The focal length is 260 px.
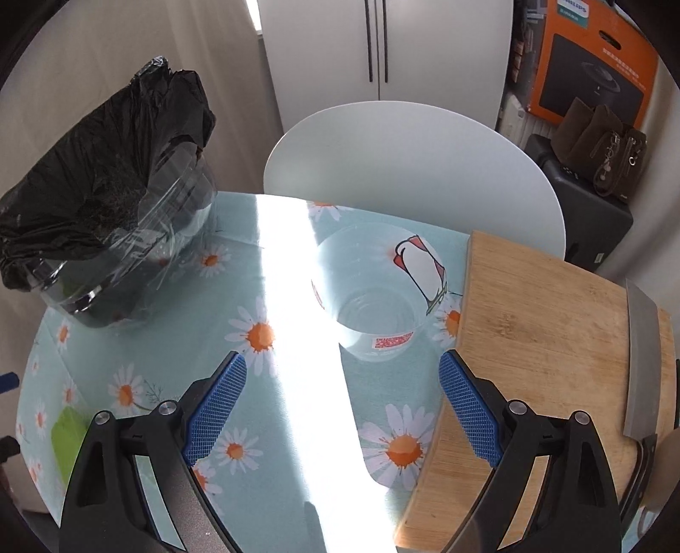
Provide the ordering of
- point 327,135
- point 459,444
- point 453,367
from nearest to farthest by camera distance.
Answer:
point 453,367 < point 459,444 < point 327,135

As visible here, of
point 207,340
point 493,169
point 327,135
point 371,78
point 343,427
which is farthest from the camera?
point 371,78

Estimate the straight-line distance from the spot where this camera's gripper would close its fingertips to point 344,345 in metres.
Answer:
0.043

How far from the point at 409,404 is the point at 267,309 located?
0.425 feet

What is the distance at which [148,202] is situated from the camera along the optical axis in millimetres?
139

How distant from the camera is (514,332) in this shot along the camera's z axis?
0.157m

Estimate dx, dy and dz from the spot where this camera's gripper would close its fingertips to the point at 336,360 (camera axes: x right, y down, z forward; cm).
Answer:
(-0.3, 1.8, 5.0)

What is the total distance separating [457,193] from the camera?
0.267 metres

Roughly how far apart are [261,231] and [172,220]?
0.097 metres

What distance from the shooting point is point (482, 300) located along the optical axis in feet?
0.567

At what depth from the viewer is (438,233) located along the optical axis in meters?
0.231

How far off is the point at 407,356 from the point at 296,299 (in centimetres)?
9.7

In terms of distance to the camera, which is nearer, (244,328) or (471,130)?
(244,328)

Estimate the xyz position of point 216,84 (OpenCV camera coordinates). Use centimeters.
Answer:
(-44.1, -70.8, 65.7)

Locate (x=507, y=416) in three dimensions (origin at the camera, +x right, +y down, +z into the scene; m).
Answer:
(0.054, 0.043, 0.063)

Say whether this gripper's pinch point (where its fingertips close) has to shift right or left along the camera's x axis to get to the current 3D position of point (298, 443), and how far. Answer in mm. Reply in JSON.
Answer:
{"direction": "left", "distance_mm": 29}

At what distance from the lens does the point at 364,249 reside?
16.2 centimetres

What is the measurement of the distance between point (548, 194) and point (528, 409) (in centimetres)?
24.8

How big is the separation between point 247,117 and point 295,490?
1.192 m

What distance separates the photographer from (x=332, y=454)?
14.5cm

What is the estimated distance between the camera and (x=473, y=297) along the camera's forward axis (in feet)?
0.574

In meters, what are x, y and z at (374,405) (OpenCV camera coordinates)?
(0.023, 0.081, 0.160)

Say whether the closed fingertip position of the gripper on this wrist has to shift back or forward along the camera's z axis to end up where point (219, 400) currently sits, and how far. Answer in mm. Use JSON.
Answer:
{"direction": "back", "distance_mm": 47}

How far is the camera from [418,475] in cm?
13.0

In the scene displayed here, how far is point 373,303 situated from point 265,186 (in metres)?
0.245

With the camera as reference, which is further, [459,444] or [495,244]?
[495,244]
